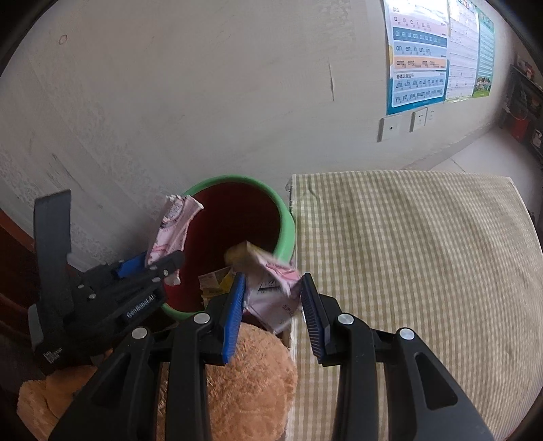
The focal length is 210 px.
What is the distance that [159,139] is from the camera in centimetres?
33.3

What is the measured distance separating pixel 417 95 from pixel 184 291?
2.819 ft

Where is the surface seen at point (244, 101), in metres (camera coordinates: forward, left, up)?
(0.346, 0.053, 0.246)

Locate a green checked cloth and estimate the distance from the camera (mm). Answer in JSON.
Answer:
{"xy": [407, 265], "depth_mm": 226}

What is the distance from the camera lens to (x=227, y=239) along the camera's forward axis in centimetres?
44.7

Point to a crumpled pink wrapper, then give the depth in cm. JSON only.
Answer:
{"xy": [272, 288], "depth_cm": 11.2}

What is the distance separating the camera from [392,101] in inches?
17.81

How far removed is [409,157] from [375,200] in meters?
0.618

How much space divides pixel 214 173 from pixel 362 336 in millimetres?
449

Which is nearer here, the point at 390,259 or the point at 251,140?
the point at 390,259

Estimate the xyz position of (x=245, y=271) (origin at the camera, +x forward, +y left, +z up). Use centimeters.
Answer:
(11.6, 1.5, -2.4)

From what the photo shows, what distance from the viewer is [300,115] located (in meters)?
0.413

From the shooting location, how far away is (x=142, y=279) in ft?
0.433

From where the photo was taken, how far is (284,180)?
548 millimetres

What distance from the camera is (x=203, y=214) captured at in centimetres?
39.0

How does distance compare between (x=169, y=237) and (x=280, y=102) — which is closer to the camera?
(x=169, y=237)

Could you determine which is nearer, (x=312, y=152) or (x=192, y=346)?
(x=192, y=346)

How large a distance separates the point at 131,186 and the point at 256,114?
30.8cm

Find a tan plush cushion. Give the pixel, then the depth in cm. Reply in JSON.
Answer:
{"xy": [244, 383], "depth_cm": 14.0}

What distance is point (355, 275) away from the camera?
0.240 meters
